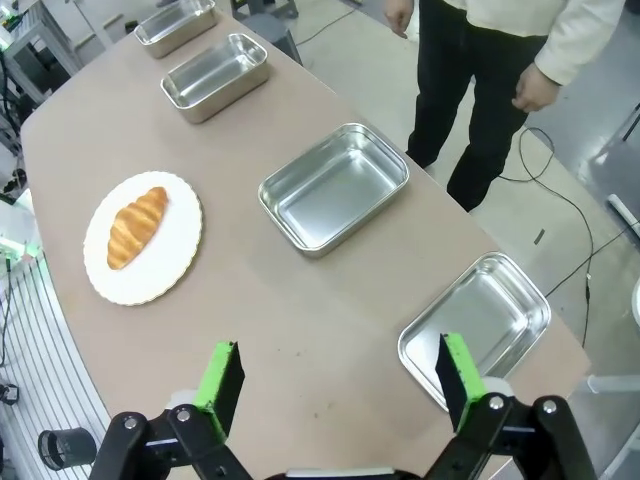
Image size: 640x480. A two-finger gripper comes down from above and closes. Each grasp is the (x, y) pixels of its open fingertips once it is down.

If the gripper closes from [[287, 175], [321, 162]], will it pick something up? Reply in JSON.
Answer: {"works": false, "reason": "too_narrow"}

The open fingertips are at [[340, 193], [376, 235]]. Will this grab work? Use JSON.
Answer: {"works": true}

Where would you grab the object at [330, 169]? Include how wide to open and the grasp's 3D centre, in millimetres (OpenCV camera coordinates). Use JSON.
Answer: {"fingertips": [[346, 205], [370, 231]], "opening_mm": 49, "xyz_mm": [50, -38, 480]}

